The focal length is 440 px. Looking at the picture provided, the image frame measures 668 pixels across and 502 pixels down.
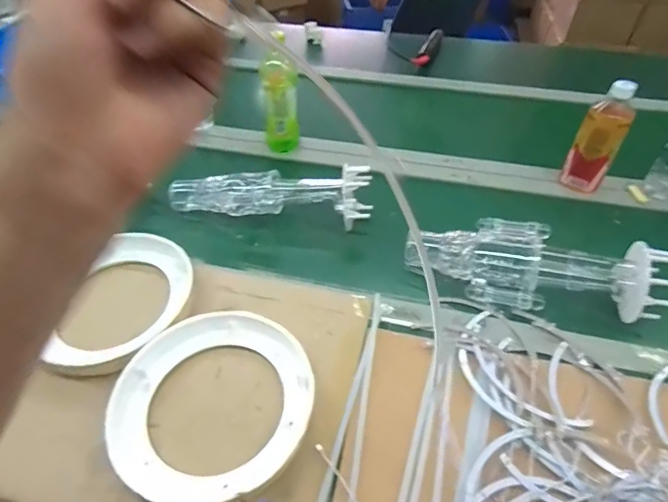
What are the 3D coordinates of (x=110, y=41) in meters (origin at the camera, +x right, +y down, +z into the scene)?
(-0.084, -0.079, 0.162)

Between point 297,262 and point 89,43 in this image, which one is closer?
point 89,43

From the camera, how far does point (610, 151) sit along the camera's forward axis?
72.2 centimetres

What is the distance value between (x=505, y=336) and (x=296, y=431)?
0.286 metres

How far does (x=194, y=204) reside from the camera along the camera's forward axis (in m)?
0.745

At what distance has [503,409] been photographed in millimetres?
484

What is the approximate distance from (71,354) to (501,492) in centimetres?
51.8

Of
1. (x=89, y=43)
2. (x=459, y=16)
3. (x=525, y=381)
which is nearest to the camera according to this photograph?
(x=89, y=43)

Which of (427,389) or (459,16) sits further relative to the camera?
(459,16)

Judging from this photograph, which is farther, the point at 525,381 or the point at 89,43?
the point at 525,381

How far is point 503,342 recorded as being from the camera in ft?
1.816

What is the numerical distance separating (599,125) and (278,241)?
560 mm

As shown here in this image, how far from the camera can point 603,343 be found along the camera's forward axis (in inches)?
21.50

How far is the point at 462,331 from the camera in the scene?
565mm

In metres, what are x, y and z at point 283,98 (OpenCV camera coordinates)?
(-0.092, -0.274, 0.785)

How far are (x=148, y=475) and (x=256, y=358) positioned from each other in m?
0.167

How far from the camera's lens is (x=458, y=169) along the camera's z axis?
0.855m

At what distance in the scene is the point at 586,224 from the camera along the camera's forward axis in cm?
80.3

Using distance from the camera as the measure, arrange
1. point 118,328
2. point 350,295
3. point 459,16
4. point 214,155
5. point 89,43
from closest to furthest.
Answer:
point 89,43
point 350,295
point 118,328
point 214,155
point 459,16

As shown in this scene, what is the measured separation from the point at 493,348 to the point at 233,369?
1.047 feet

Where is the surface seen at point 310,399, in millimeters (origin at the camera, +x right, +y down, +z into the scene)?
(-26, 169, 501)

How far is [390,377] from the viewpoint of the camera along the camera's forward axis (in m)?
0.528

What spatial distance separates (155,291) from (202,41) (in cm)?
62.1
